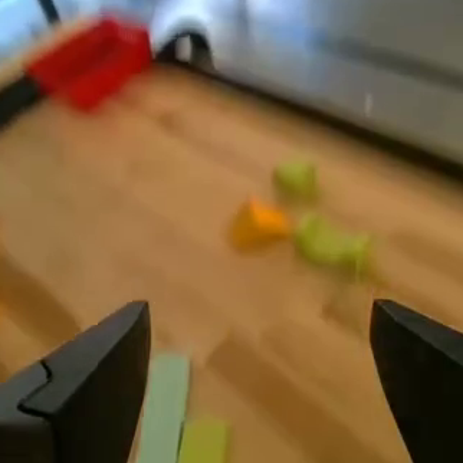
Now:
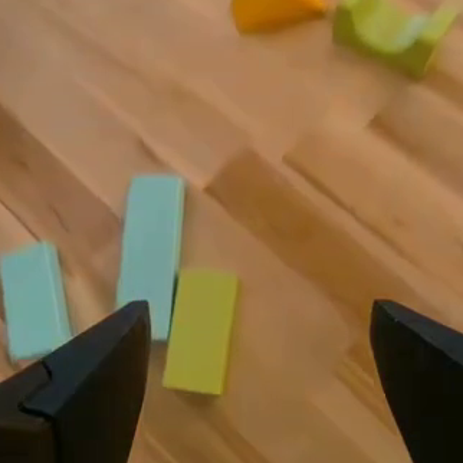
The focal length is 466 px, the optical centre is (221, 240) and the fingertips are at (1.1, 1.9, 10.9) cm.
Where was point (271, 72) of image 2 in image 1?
[251, 278]
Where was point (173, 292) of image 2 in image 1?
[179, 439]
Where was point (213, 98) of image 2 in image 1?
[211, 297]
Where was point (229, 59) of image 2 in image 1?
[223, 269]
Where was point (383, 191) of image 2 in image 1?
[332, 362]
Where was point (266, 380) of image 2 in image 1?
out of view
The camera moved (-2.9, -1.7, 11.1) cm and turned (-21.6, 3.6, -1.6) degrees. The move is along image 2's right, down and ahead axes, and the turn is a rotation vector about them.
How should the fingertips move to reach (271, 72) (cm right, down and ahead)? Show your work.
Same point in image 1: (251, 278)
Lens distortion: small
Corrected for the turn = (251, 278) rotated by (21.6, -3.6, 1.6) degrees = (223, 99)
Disparity in x = 223 - 271 = -48 px
Pixels from centre = 223 - 221 = 2 px
Depth = (focal length * move right - pixels from centre * move ahead) / disparity = (466 * (-2.9) - 2 * 11.1) / (-48) = (-1351.4 - 22.2) / (-48) = -1373.6 / (-48) = 28.6 cm
Right of the camera = (x - centre x) * depth / focal length = (271 - 221) * 28.6 / 466 = 3.1 cm
Down from the camera = (y - centre y) * depth / focal length = (72 - 240) * 28.6 / 466 = -10.3 cm
From the fingertips = (right, down, depth) - fingertips = (3.1, -10.3, 28.6) - (1.1, 1.9, 10.9) = (2.0, -12.2, 17.7) cm
Between the fingers? no
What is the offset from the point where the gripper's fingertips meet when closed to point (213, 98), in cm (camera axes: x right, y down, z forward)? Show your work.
Same point in image 1: (211, 297)
Lens distortion: small
Corrected for the turn = (211, 297) rotated by (21.6, -3.6, 1.6) degrees = (182, 117)
Disparity in x = 182 - 213 = -31 px
Pixels from centre = 182 - 221 = -39 px
Depth = (focal length * move right - pixels from centre * move ahead) / disparity = (466 * (-2.9) - (-39) * 11.1) / (-31) = (-1351.4 - (-432.9)) / (-31) = -918.5 / (-31) = 29.6 cm
Right of the camera = (x - centre x) * depth / focal length = (213 - 221) * 29.6 / 466 = -0.5 cm
Down from the camera = (y - centre y) * depth / focal length = (98 - 240) * 29.6 / 466 = -9.0 cm
From the fingertips = (right, down, depth) - fingertips = (-0.5, -9.0, 29.6) - (1.1, 1.9, 10.9) = (-1.6, -10.9, 18.7) cm
Between the fingers? no
